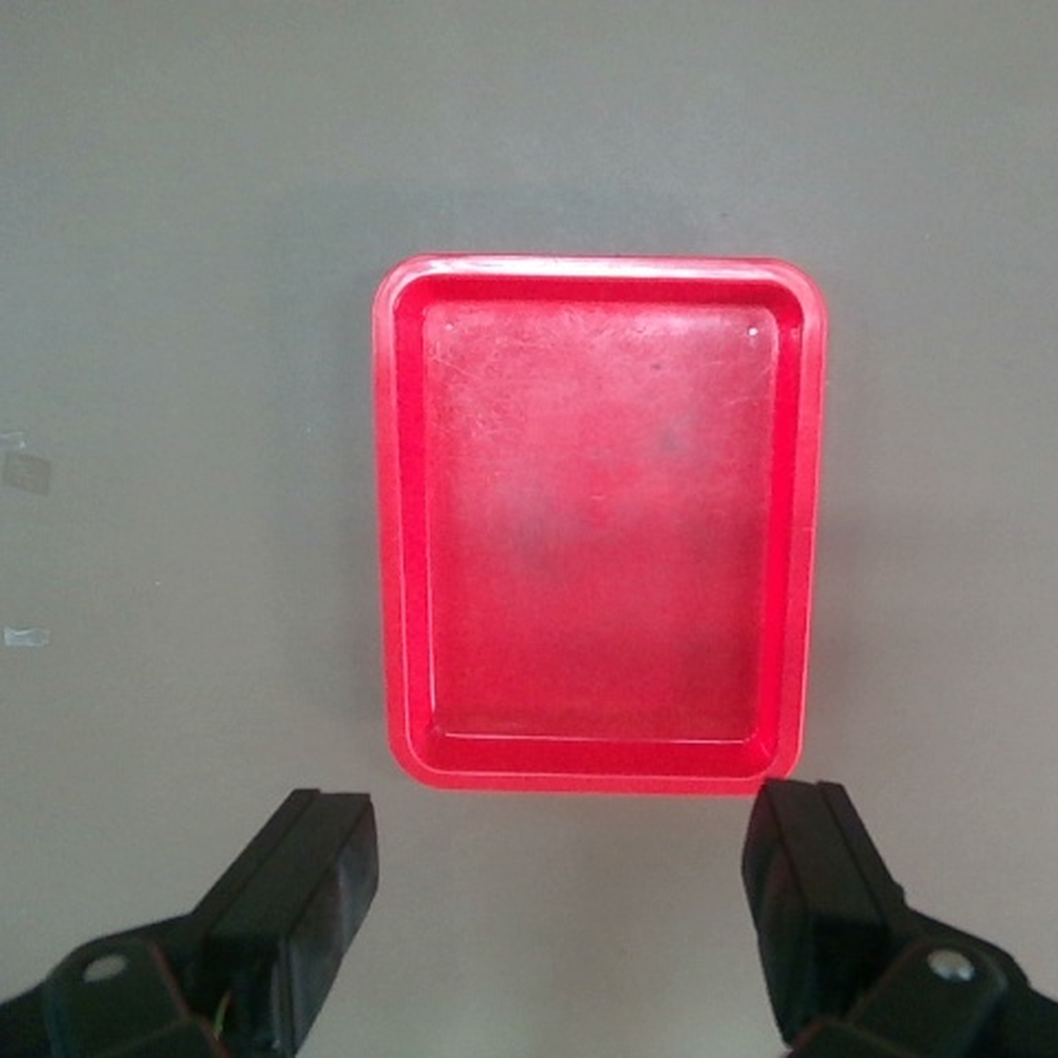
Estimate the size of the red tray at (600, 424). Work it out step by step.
Real size ≈ 33.1 cm
Opposite edges: (594, 789), (600, 258)
Size in pixels = √((600 - 594)² + (789 - 258)²) = 531 px
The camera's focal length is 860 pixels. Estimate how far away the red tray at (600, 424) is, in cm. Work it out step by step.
Distance = focal length × real size / size in pixels = 860 × 33.1 / 531 = 53.6 cm
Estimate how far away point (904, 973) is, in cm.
11.3
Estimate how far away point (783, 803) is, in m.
0.171
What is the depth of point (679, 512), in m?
0.544
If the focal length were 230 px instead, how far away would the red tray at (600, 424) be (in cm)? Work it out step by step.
Distance = focal length × real size / size in pixels = 230 × 33.1 / 531 = 14.3 cm
